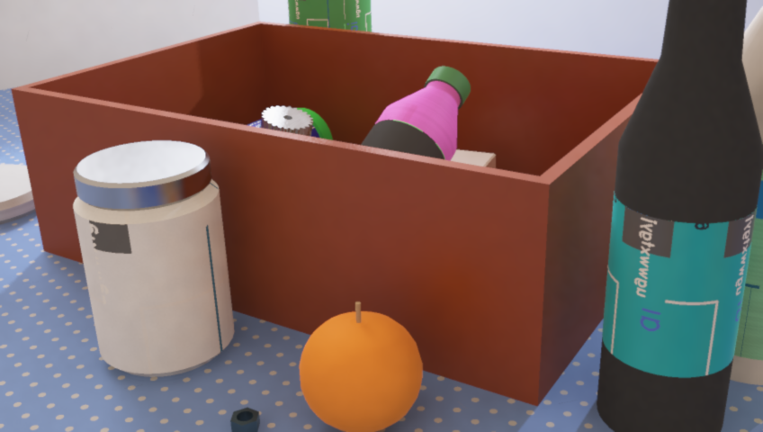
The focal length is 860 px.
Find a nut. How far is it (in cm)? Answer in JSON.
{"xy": [245, 420], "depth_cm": 42.8}
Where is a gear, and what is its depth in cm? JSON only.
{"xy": [287, 121], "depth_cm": 65.3}
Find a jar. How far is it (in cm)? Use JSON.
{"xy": [154, 256], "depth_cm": 43.4}
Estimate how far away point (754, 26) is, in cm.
40.6
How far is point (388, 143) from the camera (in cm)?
54.2
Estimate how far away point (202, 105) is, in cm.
72.3
